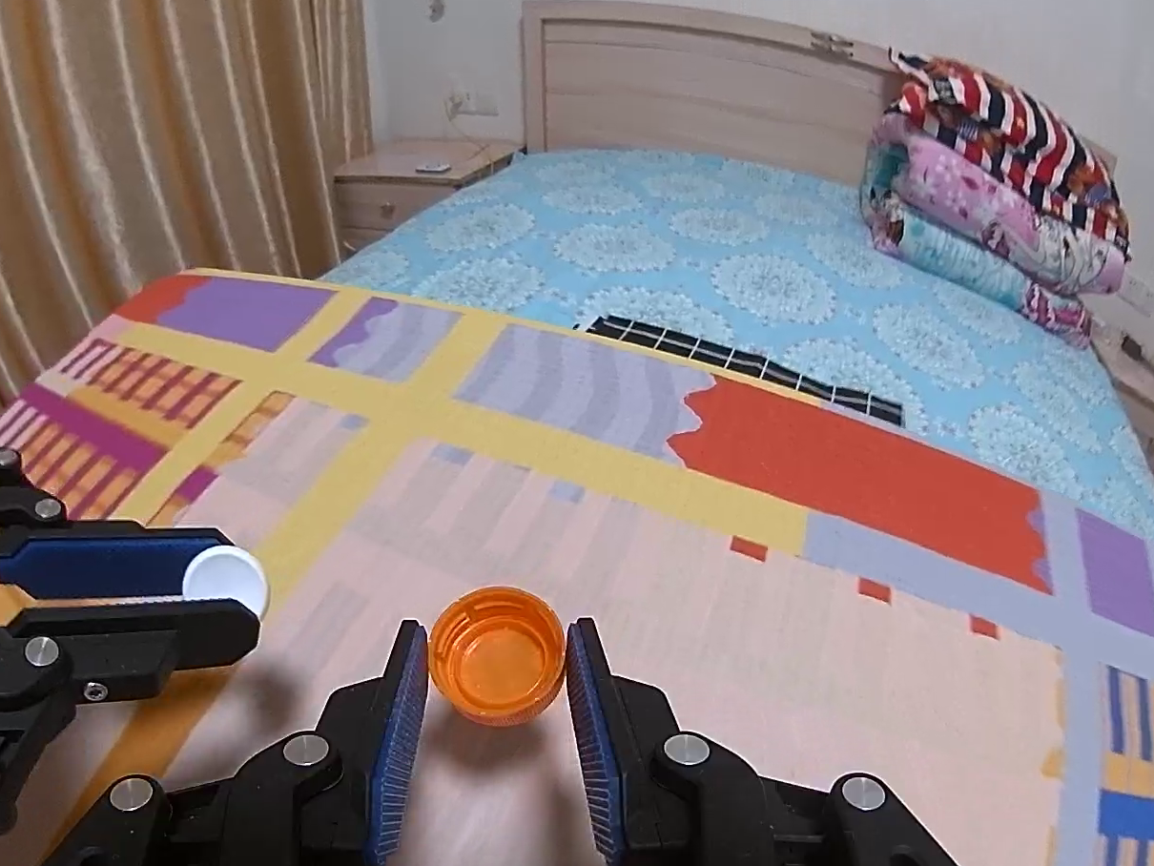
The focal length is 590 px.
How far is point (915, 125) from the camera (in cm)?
80.4
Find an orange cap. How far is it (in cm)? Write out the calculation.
Position in the image: (495, 647)
Opposite edges: (496, 587), (496, 725)
Span in pixels = 725 - 587 = 138 px
True span: about 3.1 cm
Depth = focal length * true span / span in pixels = 590 * 3.1 / 138 = 13.3 cm
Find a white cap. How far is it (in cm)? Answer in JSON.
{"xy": [224, 569], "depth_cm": 12.1}
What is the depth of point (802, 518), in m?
0.201
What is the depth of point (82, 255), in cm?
101.1
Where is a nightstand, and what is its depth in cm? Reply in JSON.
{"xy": [378, 191], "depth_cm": 157.4}
